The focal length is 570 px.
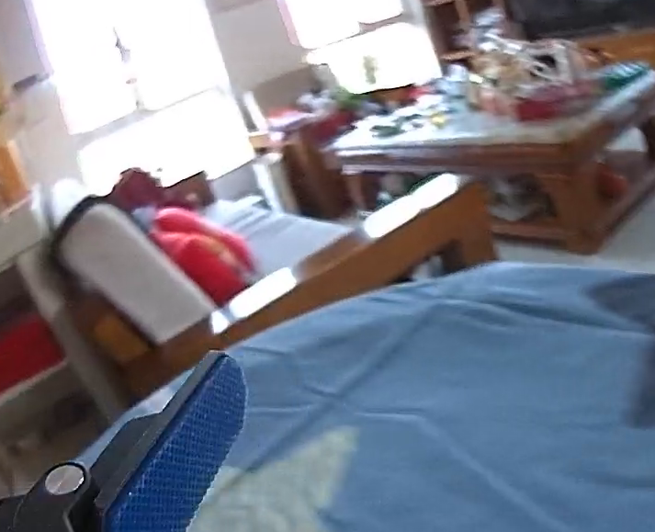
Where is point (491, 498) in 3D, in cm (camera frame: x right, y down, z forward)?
(7.7, 11.9, 26.2)

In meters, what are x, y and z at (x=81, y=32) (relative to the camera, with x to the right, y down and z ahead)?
(-1.594, -1.348, 3.085)

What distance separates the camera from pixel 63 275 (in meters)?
1.024

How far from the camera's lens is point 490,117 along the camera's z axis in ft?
7.068

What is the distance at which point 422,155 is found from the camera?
2.258m

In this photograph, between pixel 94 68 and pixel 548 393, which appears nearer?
pixel 548 393

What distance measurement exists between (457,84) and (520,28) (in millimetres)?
1538

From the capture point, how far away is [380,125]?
265.9 centimetres

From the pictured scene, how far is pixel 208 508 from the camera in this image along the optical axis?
338 millimetres

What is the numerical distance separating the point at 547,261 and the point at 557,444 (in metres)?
1.761

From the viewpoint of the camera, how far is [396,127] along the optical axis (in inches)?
99.75

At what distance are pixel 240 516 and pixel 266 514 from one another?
1.9 cm

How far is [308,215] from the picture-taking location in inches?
125.84

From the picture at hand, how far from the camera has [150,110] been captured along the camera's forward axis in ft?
11.138

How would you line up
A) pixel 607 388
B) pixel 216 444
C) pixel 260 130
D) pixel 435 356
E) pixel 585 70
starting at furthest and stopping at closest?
pixel 260 130
pixel 585 70
pixel 435 356
pixel 607 388
pixel 216 444

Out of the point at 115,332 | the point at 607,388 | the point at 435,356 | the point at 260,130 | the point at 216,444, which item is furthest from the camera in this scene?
the point at 260,130

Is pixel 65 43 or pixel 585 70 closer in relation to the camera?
pixel 585 70

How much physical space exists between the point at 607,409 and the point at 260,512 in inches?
8.22

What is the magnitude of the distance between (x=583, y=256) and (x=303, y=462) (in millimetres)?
1735

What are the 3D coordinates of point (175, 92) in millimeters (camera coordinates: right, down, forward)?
(-1009, -1067, 3459)

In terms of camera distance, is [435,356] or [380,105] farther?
[380,105]

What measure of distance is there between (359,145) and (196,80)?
1.517 meters

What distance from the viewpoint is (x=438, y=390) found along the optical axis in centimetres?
35.7
